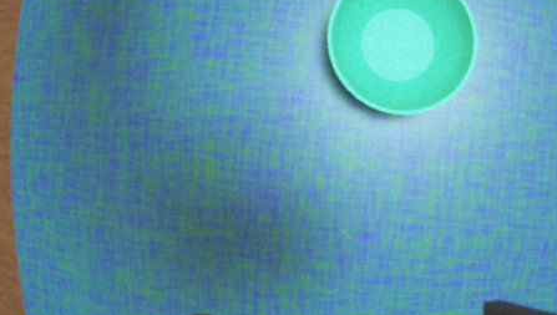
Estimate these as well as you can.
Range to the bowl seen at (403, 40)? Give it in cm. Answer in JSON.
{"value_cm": 37.3}
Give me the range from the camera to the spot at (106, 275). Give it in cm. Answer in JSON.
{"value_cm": 44.4}
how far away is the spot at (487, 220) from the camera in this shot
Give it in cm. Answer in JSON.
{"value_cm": 38.5}
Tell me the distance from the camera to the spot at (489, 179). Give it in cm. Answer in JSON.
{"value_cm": 38.1}
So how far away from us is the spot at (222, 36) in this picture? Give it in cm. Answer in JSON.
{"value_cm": 39.8}
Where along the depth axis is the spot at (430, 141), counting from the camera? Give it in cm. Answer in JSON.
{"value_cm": 38.4}
